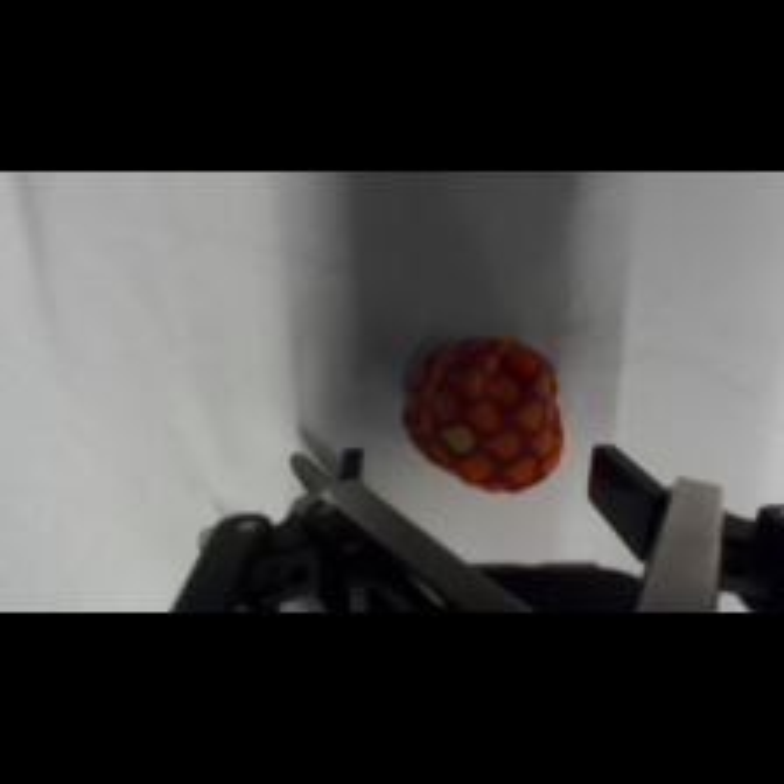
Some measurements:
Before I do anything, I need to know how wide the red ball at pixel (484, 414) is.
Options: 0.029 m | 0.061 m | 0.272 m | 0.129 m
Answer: 0.061 m
